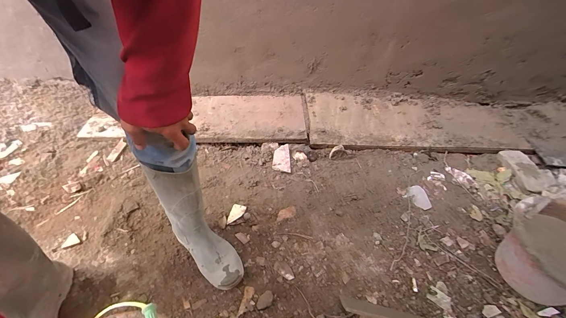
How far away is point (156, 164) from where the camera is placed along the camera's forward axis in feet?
1.773

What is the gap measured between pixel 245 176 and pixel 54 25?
0.701 m

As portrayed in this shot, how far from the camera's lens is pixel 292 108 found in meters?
1.245

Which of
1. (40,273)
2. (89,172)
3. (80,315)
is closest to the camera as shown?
(40,273)

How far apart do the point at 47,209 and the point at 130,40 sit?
2.729 feet

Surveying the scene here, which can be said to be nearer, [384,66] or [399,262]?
[399,262]

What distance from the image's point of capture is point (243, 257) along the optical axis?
79.1cm

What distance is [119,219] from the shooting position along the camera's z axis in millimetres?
836

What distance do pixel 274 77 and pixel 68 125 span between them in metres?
0.875

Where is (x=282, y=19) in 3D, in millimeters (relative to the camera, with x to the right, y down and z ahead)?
(-2, -559, 1082)

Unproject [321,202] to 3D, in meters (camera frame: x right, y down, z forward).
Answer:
(0.136, 0.153, 0.953)

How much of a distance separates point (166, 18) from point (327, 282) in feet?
2.396

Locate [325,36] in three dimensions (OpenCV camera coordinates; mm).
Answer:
(182, -530, 1170)

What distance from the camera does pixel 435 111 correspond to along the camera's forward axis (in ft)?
4.507

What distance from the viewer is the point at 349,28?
1.143 meters

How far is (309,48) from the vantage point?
1.199 m

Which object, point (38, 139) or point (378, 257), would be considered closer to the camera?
point (378, 257)

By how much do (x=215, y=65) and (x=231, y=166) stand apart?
460 millimetres

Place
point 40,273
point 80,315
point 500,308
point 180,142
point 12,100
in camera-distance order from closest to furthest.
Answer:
1. point 180,142
2. point 40,273
3. point 80,315
4. point 500,308
5. point 12,100

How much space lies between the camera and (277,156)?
108.7 cm

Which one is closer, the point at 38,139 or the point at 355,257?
the point at 355,257

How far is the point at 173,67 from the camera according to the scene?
1.227 feet

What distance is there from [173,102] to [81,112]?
39.15 inches
